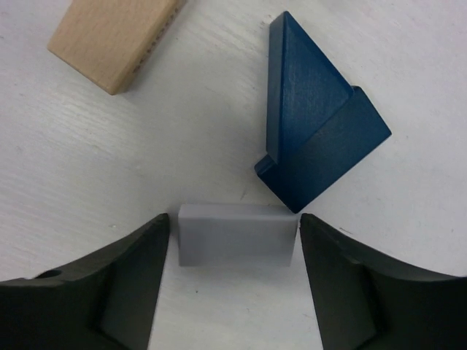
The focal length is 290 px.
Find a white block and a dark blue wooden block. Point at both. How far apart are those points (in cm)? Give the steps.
White block: at (221, 235), depth: about 14.3 cm
Dark blue wooden block: at (325, 124), depth: about 11.8 cm
Offset across the image: about 6.7 cm
Depth offset = 14.3 - 11.8 = 2.5 cm
Straight-line distance = sqrt(offset across the image^2 + depth offset^2) = sqrt(6.7^2 + 2.5^2) = 7.2 cm
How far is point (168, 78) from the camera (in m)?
0.127
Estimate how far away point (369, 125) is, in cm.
12.2
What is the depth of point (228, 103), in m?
0.134
